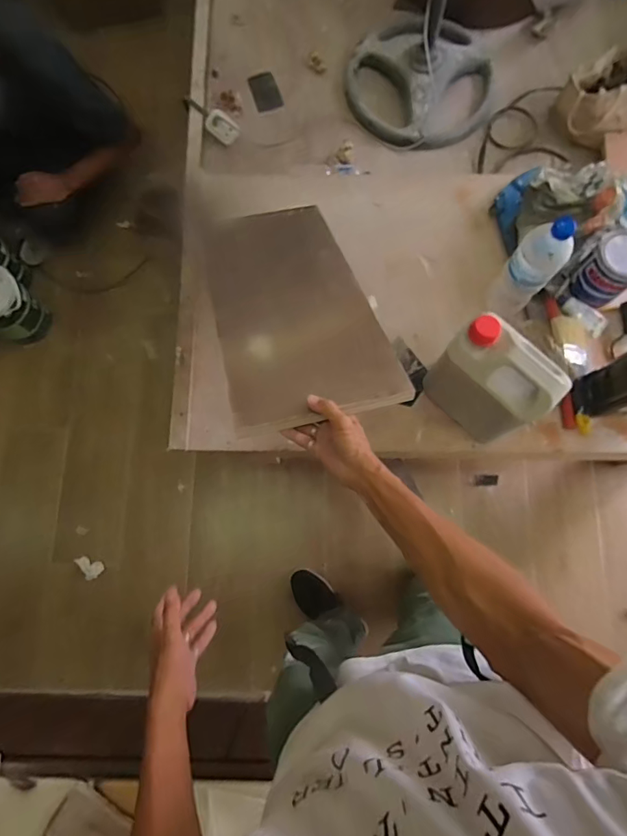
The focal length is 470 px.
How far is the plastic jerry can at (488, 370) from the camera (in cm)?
79.7
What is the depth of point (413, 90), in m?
1.207
